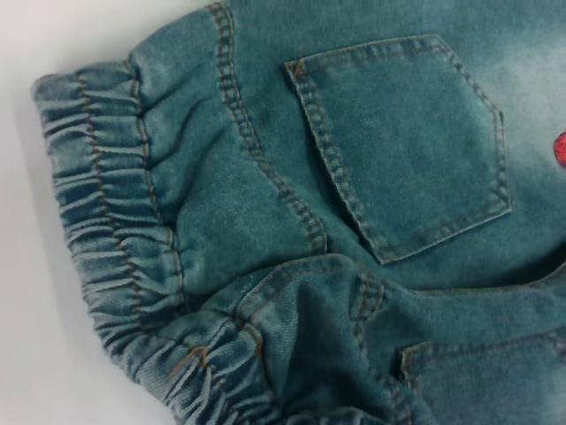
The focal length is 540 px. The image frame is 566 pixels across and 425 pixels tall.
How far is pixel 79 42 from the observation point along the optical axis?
24.4 cm

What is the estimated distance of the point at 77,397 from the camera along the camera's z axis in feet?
0.69

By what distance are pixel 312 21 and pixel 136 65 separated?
0.10m

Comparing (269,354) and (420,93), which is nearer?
(269,354)

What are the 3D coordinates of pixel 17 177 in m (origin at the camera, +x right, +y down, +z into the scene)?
(-0.105, -0.015, 0.221)

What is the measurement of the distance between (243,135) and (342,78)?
7.2cm

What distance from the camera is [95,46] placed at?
0.809 feet

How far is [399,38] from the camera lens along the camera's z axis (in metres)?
0.32

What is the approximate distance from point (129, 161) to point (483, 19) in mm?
252

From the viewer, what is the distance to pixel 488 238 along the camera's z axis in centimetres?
30.5

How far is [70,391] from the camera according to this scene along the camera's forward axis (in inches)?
8.32

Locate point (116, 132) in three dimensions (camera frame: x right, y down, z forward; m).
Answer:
(-0.067, -0.035, 0.228)

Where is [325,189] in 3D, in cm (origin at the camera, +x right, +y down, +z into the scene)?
(2.6, -1.4, 27.8)

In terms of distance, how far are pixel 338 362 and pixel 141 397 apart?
0.273ft

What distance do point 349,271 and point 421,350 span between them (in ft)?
0.20

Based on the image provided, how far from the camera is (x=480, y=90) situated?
336mm

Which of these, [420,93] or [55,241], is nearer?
[55,241]

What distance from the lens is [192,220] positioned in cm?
23.1

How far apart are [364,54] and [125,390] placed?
8.30 inches

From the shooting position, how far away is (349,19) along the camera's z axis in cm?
30.1
